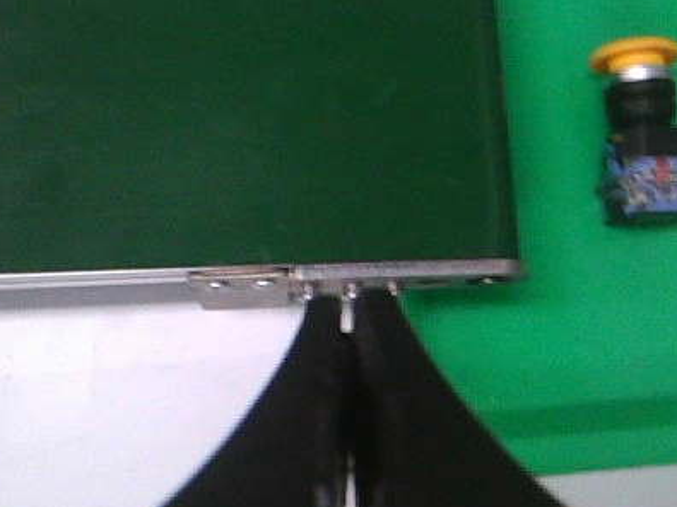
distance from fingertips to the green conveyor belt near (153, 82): 19.7 cm.
